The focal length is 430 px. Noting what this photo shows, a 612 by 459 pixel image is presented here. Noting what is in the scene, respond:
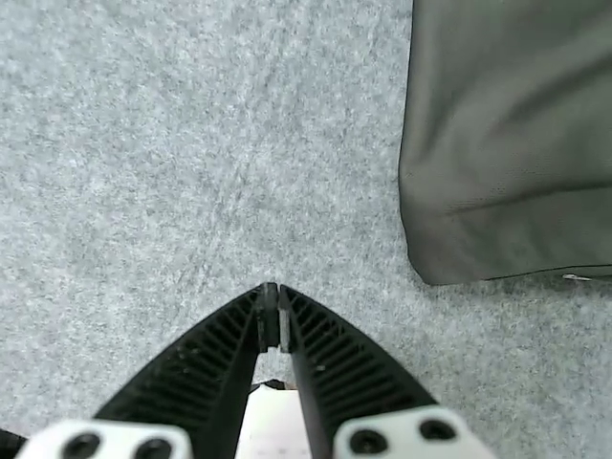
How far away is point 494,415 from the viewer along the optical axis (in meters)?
0.25

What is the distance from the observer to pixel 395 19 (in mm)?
229

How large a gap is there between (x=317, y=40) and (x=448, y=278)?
5.72 inches

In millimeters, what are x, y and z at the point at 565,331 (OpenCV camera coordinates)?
(152, 60, 246)

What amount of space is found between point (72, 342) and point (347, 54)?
0.23 m

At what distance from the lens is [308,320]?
4.43 inches

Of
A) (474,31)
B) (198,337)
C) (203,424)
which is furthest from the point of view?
(474,31)

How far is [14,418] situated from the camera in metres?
0.26

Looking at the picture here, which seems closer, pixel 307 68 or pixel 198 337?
pixel 198 337

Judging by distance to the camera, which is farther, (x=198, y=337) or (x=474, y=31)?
(x=474, y=31)

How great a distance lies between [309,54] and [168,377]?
0.19m

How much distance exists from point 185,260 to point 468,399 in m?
0.18

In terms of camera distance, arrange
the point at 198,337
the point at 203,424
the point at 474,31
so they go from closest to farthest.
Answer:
1. the point at 203,424
2. the point at 198,337
3. the point at 474,31

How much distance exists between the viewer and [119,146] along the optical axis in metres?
0.24

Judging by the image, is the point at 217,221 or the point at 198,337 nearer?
the point at 198,337

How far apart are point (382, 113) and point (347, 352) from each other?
0.17 m

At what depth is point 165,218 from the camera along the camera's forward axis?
243 millimetres

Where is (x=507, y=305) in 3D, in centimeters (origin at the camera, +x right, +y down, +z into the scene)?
(11.9, 4.5, 24.5)

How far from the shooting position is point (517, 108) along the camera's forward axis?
232 millimetres

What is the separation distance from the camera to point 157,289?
0.25 metres

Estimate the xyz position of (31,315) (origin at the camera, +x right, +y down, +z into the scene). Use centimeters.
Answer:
(-15.3, 5.2, 25.2)

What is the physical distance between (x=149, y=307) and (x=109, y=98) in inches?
4.64

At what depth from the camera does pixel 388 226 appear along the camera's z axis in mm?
242
